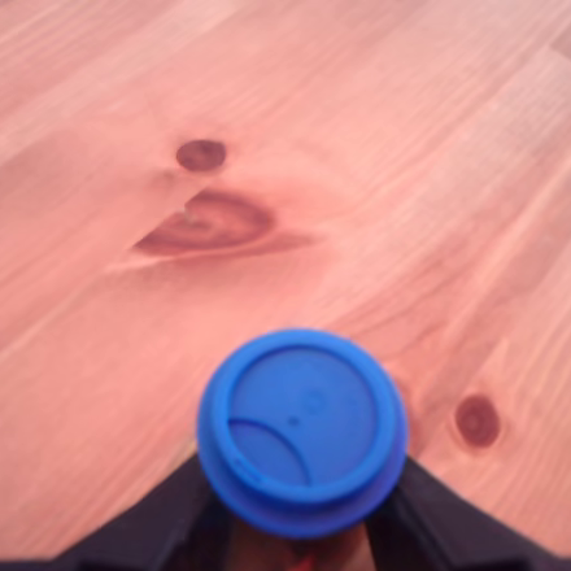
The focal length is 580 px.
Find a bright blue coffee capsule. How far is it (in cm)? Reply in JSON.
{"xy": [303, 431], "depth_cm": 9.4}
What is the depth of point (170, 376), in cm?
14.2
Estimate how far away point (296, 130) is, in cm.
18.7
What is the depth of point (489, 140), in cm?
19.4
